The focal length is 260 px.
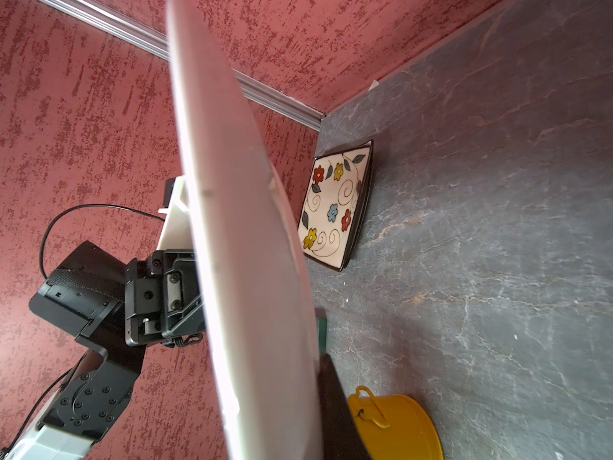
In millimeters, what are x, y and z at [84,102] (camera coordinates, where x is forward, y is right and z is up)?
(510, -452, 243)

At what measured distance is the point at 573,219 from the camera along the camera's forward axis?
22.3 cm

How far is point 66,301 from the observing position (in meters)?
0.239

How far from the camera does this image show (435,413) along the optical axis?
0.291 metres

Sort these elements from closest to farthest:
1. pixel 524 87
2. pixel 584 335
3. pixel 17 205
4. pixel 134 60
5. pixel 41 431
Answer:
pixel 584 335, pixel 41 431, pixel 524 87, pixel 17 205, pixel 134 60

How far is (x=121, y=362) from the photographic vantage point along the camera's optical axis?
10.06 inches

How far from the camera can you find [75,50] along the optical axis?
49.9 centimetres

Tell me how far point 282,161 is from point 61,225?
1.639ft

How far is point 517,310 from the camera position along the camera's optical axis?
0.245 m

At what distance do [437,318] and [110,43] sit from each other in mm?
763

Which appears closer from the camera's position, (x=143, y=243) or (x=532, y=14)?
(x=532, y=14)

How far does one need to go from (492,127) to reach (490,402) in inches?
10.53

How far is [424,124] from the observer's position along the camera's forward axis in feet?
1.263

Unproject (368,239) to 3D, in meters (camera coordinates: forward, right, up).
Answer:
(0.445, 0.105, -0.014)

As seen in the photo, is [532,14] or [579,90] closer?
[579,90]

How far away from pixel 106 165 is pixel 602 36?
0.748 meters

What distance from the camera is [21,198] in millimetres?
476
